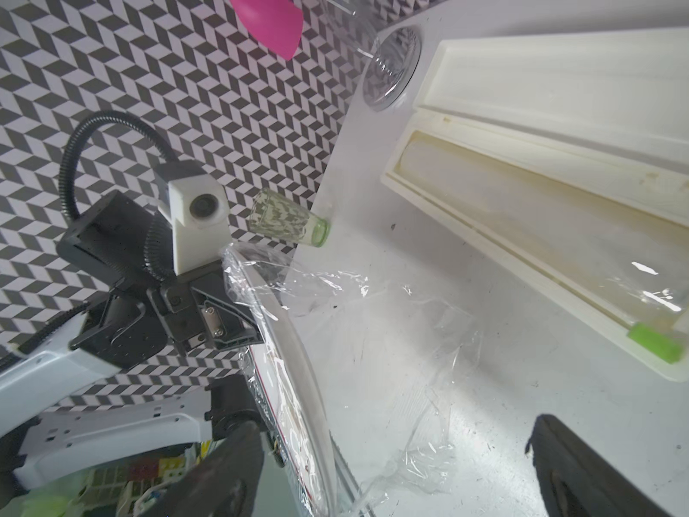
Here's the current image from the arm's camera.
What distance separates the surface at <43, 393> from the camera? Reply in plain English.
The photo places the surface at <43, 393> at a depth of 30.8 cm.
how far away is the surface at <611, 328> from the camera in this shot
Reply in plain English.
From the viewpoint of this photo, the surface at <611, 328> is 21.1 cm away.
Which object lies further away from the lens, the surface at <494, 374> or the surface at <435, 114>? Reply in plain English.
From the camera's viewpoint, the farther of the surface at <494, 374> and the surface at <435, 114> is the surface at <435, 114>.
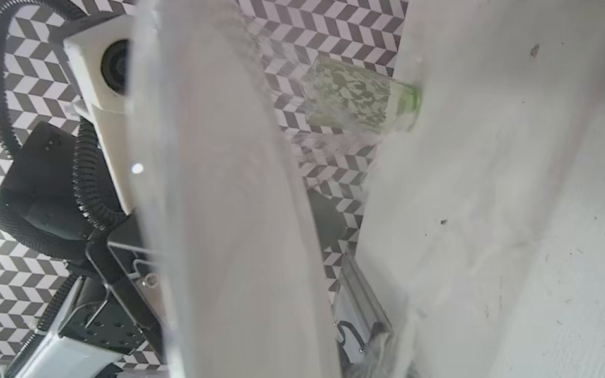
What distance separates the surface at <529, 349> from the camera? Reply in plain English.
The photo places the surface at <529, 349> at a depth of 30.3 cm.
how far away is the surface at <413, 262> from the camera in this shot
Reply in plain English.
From the viewpoint of this photo, the surface at <413, 262> is 46.9 cm away.
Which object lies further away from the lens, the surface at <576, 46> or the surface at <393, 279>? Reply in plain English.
From the camera's viewpoint, the farther of the surface at <576, 46> and the surface at <393, 279> is the surface at <393, 279>.
